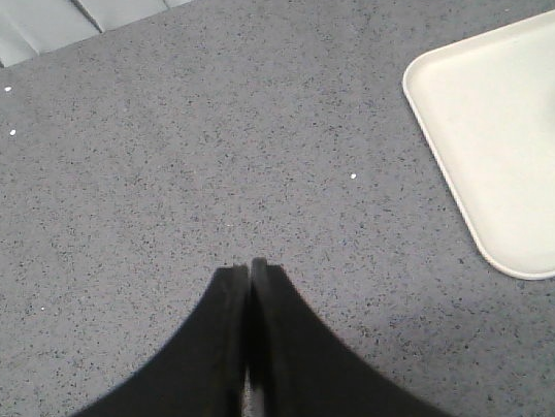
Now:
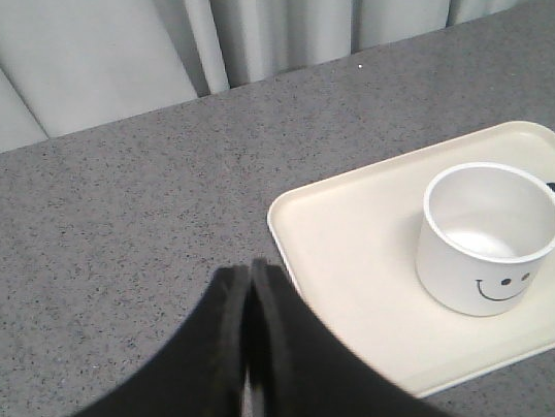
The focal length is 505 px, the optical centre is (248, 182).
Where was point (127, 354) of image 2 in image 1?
[258, 215]
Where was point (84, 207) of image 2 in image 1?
[207, 77]
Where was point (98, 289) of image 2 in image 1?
[227, 155]
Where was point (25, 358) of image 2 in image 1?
[165, 215]
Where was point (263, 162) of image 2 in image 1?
[397, 22]
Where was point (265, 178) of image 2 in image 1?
[399, 39]
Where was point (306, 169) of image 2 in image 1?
[448, 28]
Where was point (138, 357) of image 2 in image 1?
[269, 218]
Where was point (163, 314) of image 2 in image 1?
[291, 179]
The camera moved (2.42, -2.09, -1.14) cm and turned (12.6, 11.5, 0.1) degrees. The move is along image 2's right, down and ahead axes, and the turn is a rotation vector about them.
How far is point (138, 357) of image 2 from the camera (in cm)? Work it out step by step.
In image 1: (269, 218)
Lens distortion: small
Without the rotation = (269, 218) rotated by (-12.6, -11.5, -0.1) degrees = (165, 335)
Parallax in x = 165 − 138 = 27 px
Pixels from centre = 165 − 248 = -83 px
Depth = (focal length × move right − pixels from centre × move ahead) ÷ parallax = (505 × 2.42 − (-83) × (-1.14)) ÷ 27 = (1222.1 − 94.62) ÷ 27 = 1127.48 ÷ 27 = 41.8 cm
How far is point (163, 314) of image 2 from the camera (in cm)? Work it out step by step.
In image 1: (291, 179)
Lens distortion: small
Without the rotation = (291, 179) rotated by (-12.6, -11.5, -0.1) degrees = (189, 292)
Parallax in x = 189 − 163 = 26 px
Pixels from centre = 189 − 248 = -59 px
Depth = (focal length × move right − pixels from centre × move ahead) ÷ parallax = (505 × 2.42 − (-59) × (-1.14)) ÷ 26 = (1222.1 − 67.26) ÷ 26 = 1154.84 ÷ 26 = 44.4 cm
